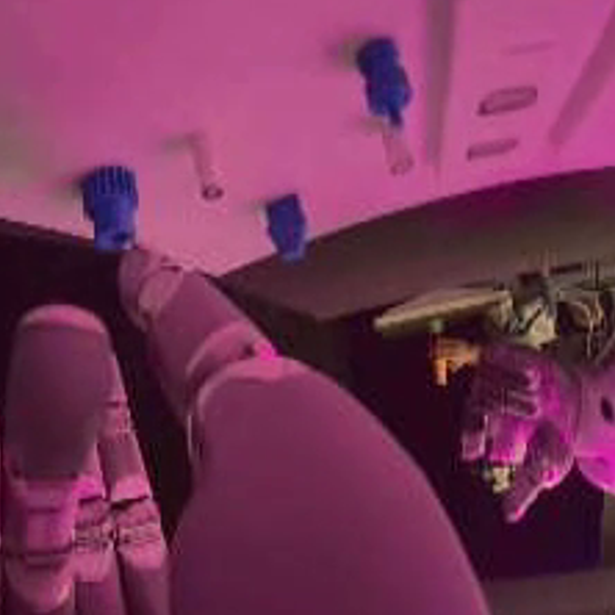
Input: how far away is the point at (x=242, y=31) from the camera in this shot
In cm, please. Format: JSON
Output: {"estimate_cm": 9.4}
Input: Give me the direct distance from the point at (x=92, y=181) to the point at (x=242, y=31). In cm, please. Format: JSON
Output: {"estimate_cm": 7.0}
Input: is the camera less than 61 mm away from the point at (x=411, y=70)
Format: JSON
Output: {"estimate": false}
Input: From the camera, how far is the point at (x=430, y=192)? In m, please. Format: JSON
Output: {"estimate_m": 0.232}
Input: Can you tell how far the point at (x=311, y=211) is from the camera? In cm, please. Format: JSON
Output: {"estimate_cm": 22.7}
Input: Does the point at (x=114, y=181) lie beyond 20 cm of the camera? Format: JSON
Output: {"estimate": false}
